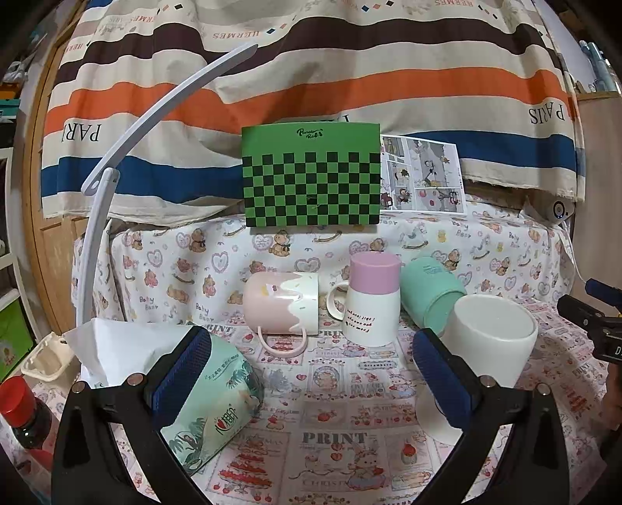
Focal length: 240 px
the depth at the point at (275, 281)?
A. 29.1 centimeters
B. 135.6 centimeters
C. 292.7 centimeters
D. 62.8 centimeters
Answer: A
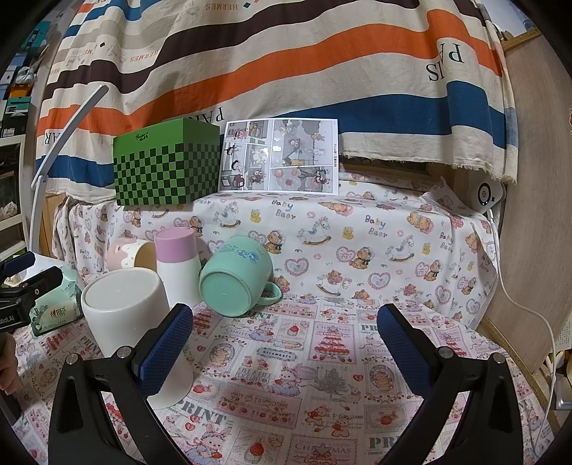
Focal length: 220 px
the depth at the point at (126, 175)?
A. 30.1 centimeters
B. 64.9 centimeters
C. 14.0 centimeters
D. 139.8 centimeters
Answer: A
